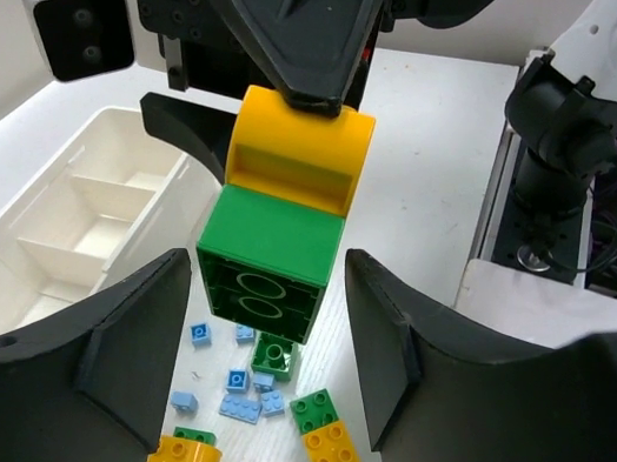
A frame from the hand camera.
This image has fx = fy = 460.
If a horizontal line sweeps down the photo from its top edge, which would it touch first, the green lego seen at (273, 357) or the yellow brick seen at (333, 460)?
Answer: the green lego
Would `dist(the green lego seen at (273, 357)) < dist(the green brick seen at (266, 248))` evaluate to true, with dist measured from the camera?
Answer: no
